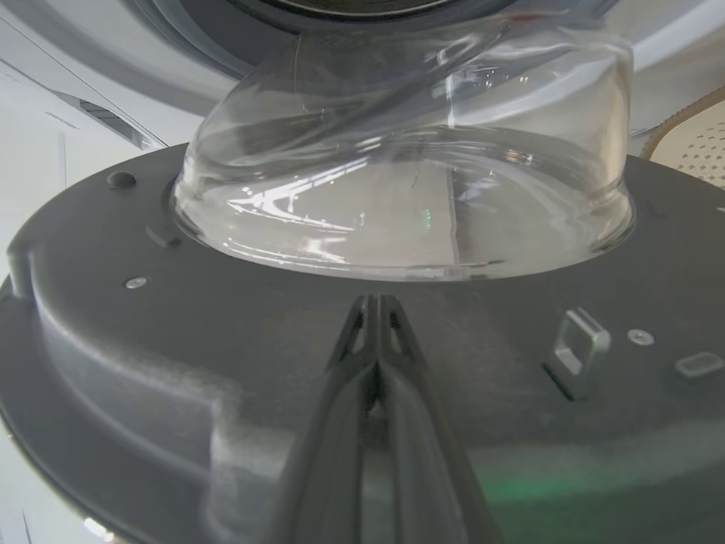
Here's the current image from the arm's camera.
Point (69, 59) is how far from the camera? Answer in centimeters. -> 27.4 cm
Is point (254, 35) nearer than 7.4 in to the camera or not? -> no
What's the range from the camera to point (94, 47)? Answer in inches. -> 10.5 in
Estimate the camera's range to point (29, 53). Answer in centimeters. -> 25.9 cm
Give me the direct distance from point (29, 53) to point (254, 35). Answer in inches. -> 6.2 in
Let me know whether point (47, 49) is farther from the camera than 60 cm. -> no
